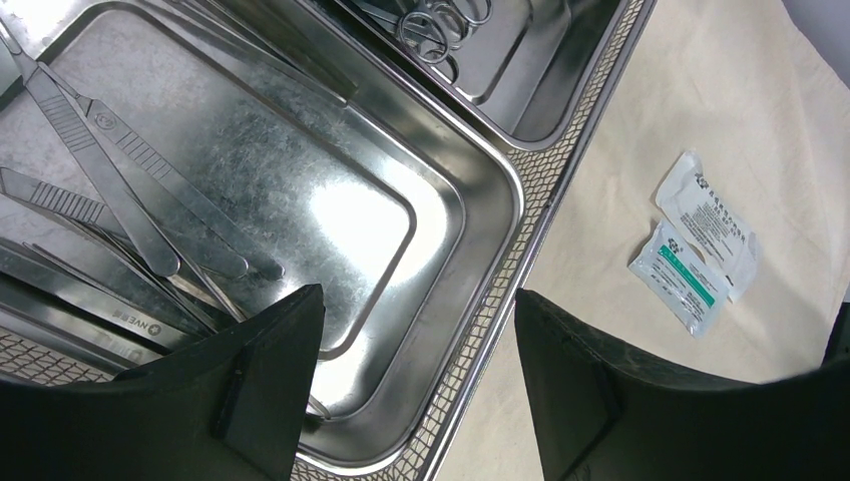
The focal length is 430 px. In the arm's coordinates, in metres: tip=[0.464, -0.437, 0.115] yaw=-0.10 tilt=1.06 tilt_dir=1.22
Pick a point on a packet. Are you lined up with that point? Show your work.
Packet: at (692, 290)
Where the gripper would land if lowered straight down: (356, 298)
Error right in the image: about 0.265 m
Error up in the image: about 0.005 m
Image right, in the arm's axes = (cos(yaw), sin(yaw)) = (cos(-0.10), sin(-0.10)) = (0.995, -0.100)
Image up, in the arm's axes = (-sin(yaw), cos(yaw)) = (0.100, 0.995)
Move = error right * image right + error up * image up = 0.265 * (0.995, -0.100) + 0.005 * (0.100, 0.995) = (0.264, -0.022) m
New position = tip + move = (0.464, -0.437) + (0.264, -0.022) = (0.728, -0.459) m
Distance to move = sqrt(0.264^2 + (-0.022)^2) = 0.265 m
Lined up (within 0.02 m)? 0.265 >= 0.02, so no
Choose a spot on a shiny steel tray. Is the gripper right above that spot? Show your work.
Shiny steel tray: at (361, 184)
Where the gripper would land if lowered straight down: (356, 298)
Error right in the image: about 0.000 m
Error up in the image: about 0.058 m
Image right, in the arm's axes = (cos(yaw), sin(yaw)) = (cos(-0.10), sin(-0.10)) = (0.995, -0.100)
Image up, in the arm's axes = (-sin(yaw), cos(yaw)) = (0.100, 0.995)
Move = error right * image right + error up * image up = 0.000 * (0.995, -0.100) + 0.058 * (0.100, 0.995) = (0.006, 0.058) m
New position = tip + move = (0.464, -0.437) + (0.006, 0.058) = (0.470, -0.379) m
Distance to move = sqrt(0.006^2 + 0.058^2) = 0.058 m
Lined up (within 0.02 m)? 0.058 >= 0.02, so no
